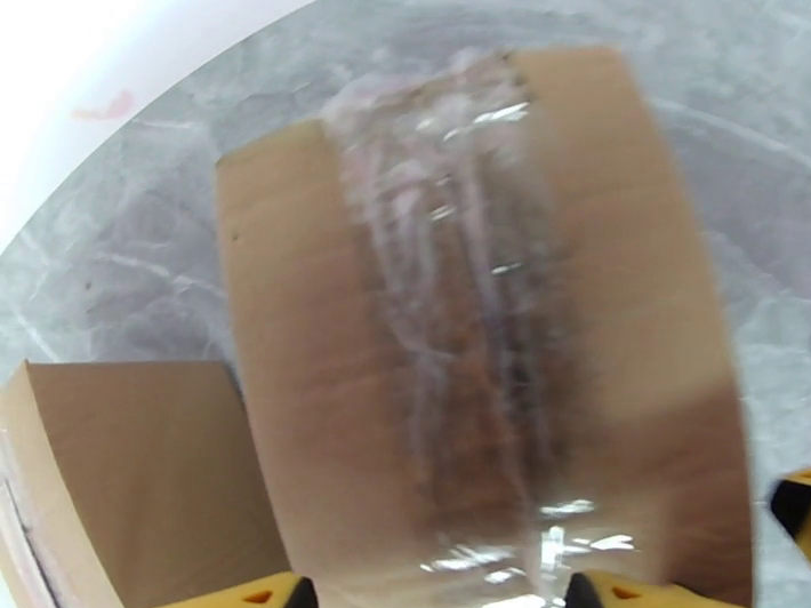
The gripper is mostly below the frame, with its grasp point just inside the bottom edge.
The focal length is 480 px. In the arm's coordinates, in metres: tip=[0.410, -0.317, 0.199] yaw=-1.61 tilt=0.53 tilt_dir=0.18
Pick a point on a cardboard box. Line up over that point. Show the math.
Cardboard box: pixel (658, 457)
Spot straight below the gripper: (467, 552)
Offset right in the image ≈ 0.048 m
Offset up in the image ≈ 0.024 m
Image right, in the arm's axes = (cos(yaw), sin(yaw)) = (cos(-1.61), sin(-1.61)) = (-0.039, -0.999)
Image up, in the arm's axes = (-sin(yaw), cos(yaw)) = (0.999, -0.039)
Move = offset right × image right + offset up × image up = 0.048 × (-0.039, -0.999) + 0.024 × (0.999, -0.039) = (0.022, -0.049) m
Target = tip + move = (0.410, -0.317) + (0.022, -0.049) = (0.432, -0.366) m
Distance to move = √(0.022² + (-0.049)²) = 0.054 m
Lined up before moving (within 0.02 m)? 0.054 ≥ 0.02, so no
